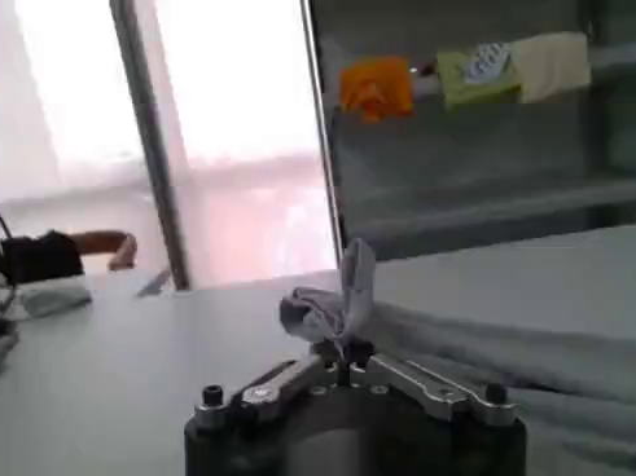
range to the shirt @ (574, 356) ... 0.33 m.
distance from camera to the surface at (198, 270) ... 1.84 m.
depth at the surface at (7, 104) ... 1.70 m.
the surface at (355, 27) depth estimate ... 1.44 m.
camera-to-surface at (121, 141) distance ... 1.74 m.
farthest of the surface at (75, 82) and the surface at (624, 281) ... The surface at (75, 82).
